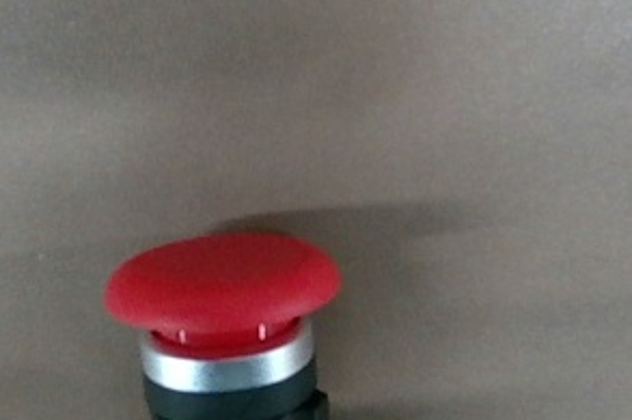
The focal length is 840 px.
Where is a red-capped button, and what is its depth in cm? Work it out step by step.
Position in the image: (218, 291)
Edges: (106, 292), (335, 292)
Size in the image = 335 - 106 = 229 px
Real size ≈ 3.8 cm
Distance = focal length × real size / size in the image = 840 × 3.8 / 229 = 13.9 cm
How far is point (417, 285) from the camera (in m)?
0.159
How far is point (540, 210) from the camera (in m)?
0.152
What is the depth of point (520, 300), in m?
0.158
